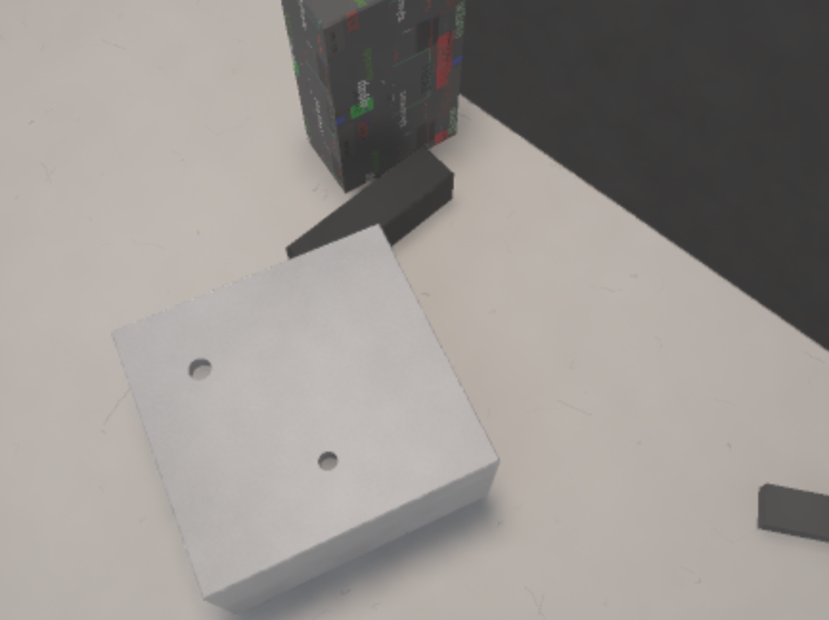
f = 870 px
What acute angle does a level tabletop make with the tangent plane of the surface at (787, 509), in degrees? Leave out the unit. 0
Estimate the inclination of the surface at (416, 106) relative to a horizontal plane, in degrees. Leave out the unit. 90
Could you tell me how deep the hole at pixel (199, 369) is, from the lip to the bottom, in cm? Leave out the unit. 0.6
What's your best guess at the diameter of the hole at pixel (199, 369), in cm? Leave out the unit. 0.8
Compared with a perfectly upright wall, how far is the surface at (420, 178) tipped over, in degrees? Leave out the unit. 90
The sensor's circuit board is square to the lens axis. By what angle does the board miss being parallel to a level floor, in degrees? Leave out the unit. 24
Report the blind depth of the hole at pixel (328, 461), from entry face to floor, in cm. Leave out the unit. 0.8
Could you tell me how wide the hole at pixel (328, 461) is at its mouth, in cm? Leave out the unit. 0.6
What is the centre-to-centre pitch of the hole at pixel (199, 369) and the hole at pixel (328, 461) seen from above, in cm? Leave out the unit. 5.2
